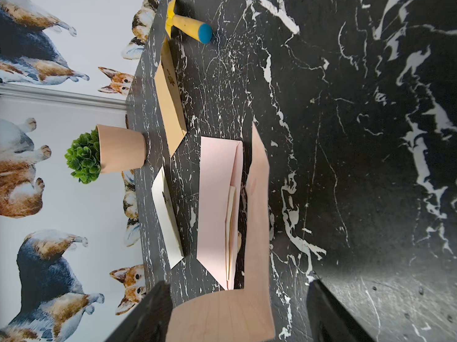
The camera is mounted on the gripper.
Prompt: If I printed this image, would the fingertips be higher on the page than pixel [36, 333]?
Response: yes

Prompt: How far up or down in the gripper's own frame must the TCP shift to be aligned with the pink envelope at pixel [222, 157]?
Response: 3.3 cm down

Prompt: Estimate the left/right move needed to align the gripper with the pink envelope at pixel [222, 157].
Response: 2.8 cm left

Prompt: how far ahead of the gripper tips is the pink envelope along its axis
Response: about 22.9 cm

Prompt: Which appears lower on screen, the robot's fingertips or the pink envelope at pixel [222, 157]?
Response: the robot's fingertips

